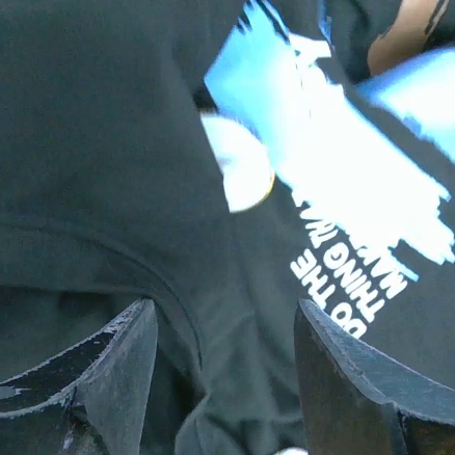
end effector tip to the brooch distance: 2.1 inches
